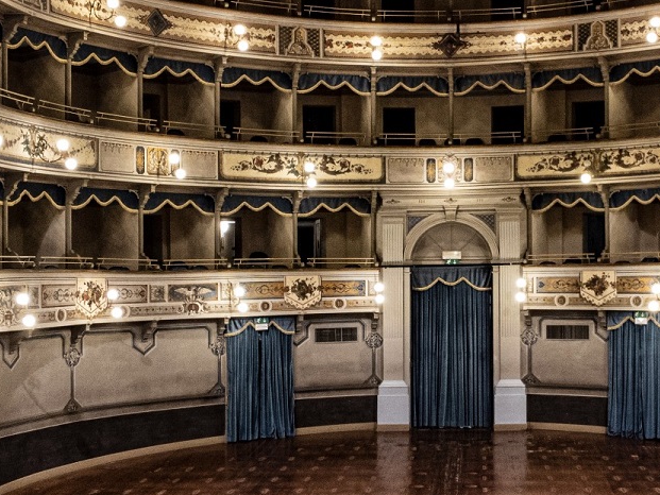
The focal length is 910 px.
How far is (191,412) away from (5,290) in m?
7.18

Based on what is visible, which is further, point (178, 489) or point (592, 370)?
point (592, 370)

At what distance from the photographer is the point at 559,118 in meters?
25.2

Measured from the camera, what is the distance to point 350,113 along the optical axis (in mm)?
26018

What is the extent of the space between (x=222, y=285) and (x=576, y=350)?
31.4 ft

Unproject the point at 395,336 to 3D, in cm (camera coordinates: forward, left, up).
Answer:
(2504, -182, -244)

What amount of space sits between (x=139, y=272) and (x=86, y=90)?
5.15 m

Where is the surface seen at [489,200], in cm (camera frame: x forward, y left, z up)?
(2456, -432, 129)

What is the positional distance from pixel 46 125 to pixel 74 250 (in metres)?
4.03

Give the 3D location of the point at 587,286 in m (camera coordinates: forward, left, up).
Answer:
(23.07, -6.63, -1.00)

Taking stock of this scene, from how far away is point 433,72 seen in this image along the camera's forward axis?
81.9 ft

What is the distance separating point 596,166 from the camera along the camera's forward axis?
23252mm

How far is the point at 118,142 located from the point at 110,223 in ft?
8.11

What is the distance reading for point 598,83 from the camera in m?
23.9

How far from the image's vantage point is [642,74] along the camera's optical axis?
76.3 feet

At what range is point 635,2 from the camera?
77.6 ft

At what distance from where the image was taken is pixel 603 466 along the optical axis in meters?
20.0

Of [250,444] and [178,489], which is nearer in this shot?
[178,489]

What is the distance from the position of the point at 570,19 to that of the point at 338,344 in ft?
34.7

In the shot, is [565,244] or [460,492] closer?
[460,492]

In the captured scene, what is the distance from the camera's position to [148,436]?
75.1 feet
